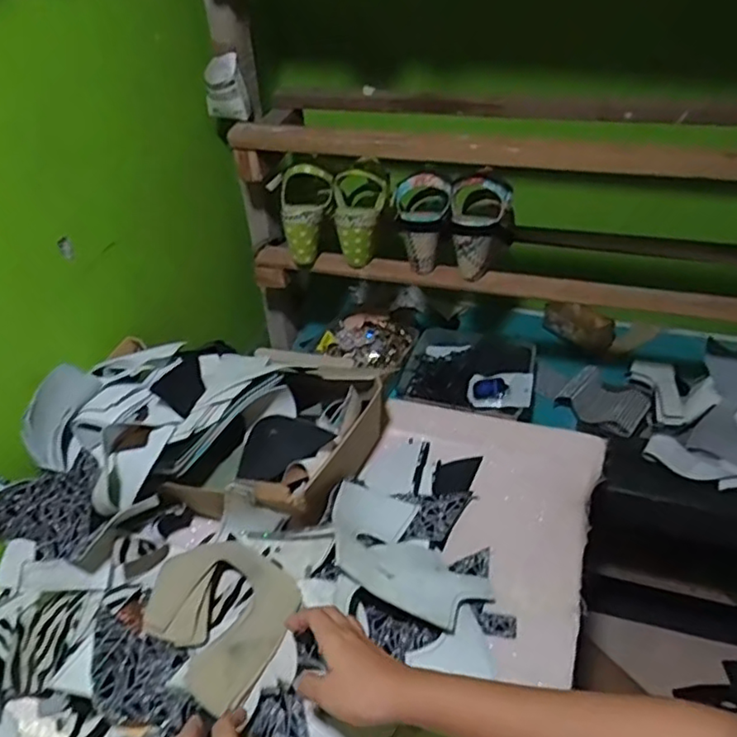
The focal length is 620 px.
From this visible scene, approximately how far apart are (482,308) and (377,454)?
0.566m

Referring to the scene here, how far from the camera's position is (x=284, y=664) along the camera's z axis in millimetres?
572

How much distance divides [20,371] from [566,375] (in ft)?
2.735

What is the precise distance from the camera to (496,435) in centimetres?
82.1

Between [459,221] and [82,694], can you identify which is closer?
[82,694]

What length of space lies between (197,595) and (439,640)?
24.2 centimetres

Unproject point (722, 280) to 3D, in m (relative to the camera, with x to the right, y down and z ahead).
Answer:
(0.571, -0.142, 1.025)

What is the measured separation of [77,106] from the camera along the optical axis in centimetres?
70.5

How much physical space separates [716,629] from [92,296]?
1.406m

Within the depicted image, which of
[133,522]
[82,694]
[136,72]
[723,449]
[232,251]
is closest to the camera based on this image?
[82,694]

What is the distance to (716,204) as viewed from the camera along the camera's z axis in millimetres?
901

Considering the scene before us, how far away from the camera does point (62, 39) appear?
66.2 cm

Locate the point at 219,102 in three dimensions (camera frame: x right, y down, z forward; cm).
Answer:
(-21.2, -37.8, 88.4)

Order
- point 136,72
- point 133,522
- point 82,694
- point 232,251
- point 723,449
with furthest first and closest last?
point 232,251 → point 723,449 → point 136,72 → point 133,522 → point 82,694

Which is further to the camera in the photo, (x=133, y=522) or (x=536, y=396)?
(x=536, y=396)

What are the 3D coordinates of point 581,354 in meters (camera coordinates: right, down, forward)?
(0.398, -0.025, 1.182)

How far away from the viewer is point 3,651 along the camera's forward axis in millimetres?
606

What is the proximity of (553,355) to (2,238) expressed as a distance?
0.921 metres

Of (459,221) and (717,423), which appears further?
(717,423)

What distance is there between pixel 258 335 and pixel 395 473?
46.2 centimetres

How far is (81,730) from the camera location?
21.98 inches

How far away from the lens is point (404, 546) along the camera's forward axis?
68.5 cm

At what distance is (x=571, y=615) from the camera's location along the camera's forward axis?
64.8cm
